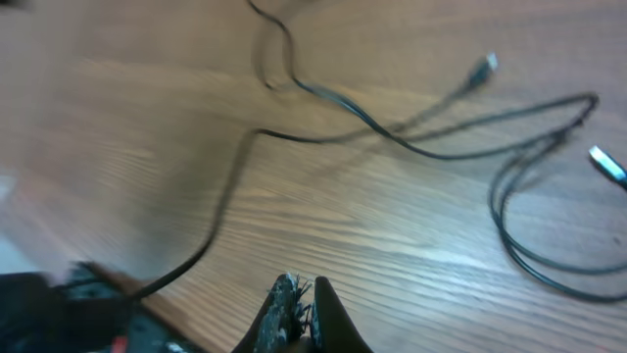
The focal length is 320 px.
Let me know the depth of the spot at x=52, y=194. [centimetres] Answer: 62.9
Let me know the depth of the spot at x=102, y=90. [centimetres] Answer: 67.2
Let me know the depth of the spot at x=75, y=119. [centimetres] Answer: 68.3
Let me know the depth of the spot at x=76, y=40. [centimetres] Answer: 78.9
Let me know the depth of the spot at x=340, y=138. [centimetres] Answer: 39.2
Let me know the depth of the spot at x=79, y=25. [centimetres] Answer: 78.7
